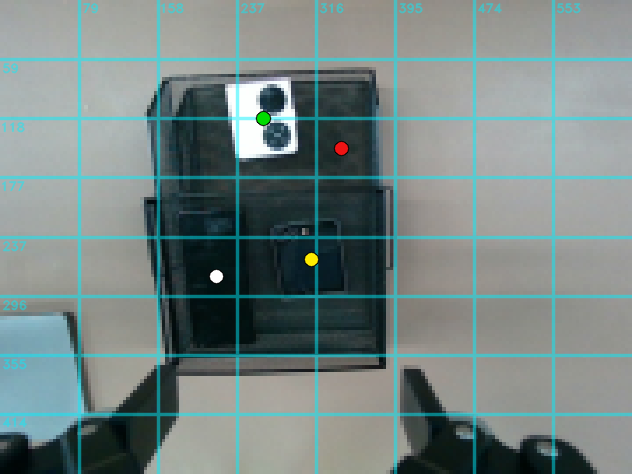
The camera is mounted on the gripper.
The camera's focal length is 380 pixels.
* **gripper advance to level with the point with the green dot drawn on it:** 0.292 meters
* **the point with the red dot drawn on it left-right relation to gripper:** right
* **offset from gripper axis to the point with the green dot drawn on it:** left by 0.050 meters; up by 0.163 meters
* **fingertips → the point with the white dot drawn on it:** 0.277 meters
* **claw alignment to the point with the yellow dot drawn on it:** right by 0.006 meters; up by 0.010 meters
